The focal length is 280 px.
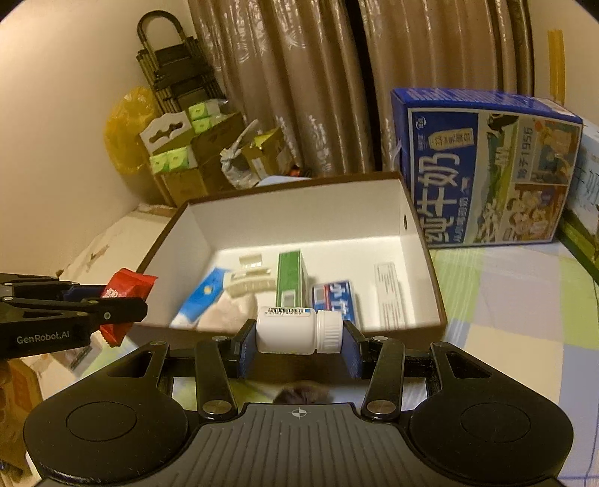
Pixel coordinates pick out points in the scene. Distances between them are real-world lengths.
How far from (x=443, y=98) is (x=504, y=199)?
167 mm

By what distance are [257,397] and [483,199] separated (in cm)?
38.7

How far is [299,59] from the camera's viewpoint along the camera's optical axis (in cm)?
123.8

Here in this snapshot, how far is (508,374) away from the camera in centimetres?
23.1

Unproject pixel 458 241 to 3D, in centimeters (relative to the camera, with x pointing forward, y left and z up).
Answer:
(37.5, -24.1, 2.7)

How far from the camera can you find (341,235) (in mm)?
446

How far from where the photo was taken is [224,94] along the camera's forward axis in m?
1.664

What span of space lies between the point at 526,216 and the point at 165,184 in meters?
1.479

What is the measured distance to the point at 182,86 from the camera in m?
1.450

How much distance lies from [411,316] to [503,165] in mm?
233

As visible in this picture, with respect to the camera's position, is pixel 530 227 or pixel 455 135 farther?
pixel 530 227

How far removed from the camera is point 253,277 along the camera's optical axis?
1.308 ft

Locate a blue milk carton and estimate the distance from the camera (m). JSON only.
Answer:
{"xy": [483, 164], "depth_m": 0.284}

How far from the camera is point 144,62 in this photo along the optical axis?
1201 mm

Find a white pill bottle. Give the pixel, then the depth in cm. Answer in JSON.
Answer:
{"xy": [296, 332], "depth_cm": 13.0}

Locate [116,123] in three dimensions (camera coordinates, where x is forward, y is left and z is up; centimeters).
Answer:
(112.6, 96.4, 71.6)

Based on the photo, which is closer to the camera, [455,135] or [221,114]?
[455,135]

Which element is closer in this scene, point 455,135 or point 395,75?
point 455,135

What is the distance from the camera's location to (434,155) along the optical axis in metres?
0.294
